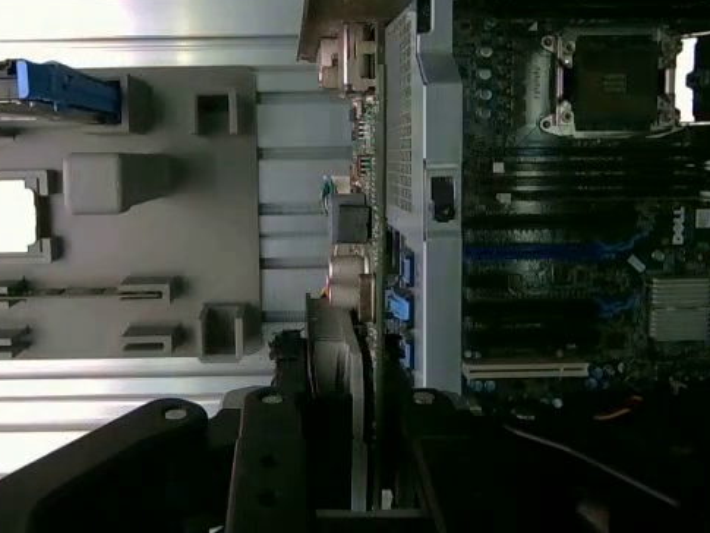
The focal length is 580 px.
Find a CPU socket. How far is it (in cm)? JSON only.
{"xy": [614, 72], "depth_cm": 39.3}
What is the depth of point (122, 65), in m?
0.411
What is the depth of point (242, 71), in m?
0.408
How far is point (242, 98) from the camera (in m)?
0.408
